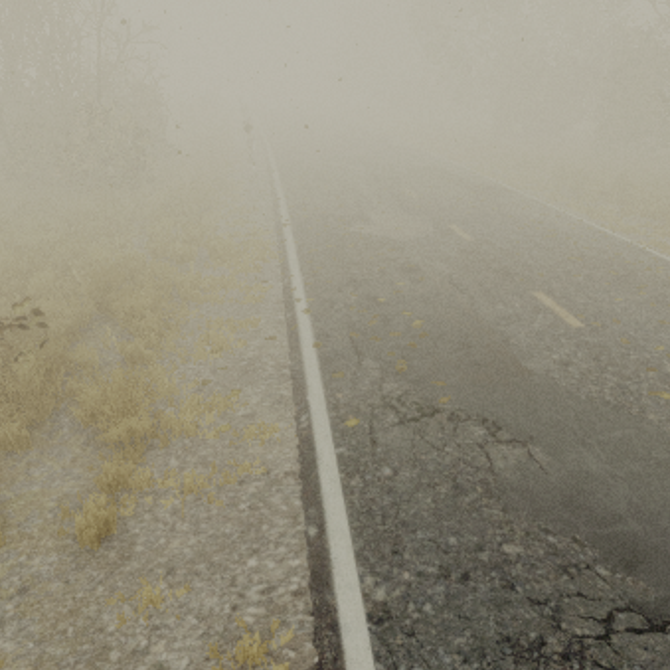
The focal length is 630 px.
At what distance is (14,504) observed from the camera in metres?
5.58

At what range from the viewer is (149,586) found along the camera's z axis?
14.5 ft

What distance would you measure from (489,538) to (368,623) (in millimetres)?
1151

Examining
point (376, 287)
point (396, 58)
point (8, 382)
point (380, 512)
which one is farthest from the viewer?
point (396, 58)

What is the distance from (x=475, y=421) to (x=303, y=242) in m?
8.01

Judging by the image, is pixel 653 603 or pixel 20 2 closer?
pixel 653 603

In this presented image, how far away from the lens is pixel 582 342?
7753mm

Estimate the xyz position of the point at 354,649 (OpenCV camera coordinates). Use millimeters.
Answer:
(133, 1920, 3763)

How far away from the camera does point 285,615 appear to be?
4.20 metres

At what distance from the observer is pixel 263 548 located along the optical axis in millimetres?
4861

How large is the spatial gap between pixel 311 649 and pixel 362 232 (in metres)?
10.8

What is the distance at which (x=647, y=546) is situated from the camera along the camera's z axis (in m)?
4.29

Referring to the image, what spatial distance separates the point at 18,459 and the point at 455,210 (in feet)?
39.7

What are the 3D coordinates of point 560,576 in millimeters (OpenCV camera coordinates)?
(1551, 1654, 4109)

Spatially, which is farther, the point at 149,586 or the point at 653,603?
the point at 149,586

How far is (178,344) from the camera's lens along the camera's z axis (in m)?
8.78

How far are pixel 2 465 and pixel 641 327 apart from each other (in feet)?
25.1

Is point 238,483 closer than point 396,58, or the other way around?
point 238,483

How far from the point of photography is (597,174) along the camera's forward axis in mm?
20496

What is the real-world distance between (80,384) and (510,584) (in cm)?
522

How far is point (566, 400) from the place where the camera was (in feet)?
20.9

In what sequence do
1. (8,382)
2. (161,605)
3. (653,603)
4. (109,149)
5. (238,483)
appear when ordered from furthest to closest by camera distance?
(109,149), (8,382), (238,483), (161,605), (653,603)

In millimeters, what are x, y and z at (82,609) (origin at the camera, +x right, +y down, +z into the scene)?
(-1698, 1883, 4419)
